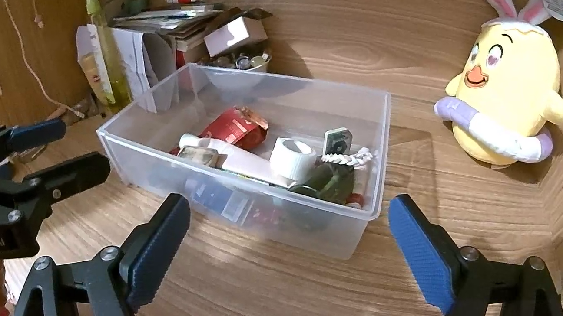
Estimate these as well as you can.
Considering only the image's vertical axis, the way the white tape roll lies from the yellow bunny-eared plush at (x=508, y=80) is down.
In this shot, the vertical image direction of the white tape roll with respect to the yellow chick plush at (x=498, y=105) is down.
direction to move the white tape roll to reach the yellow chick plush at (x=498, y=105), left or right: right
The yellow bunny-eared plush at (x=508, y=80), when compared with the white tape roll in the photo, sits on the right.
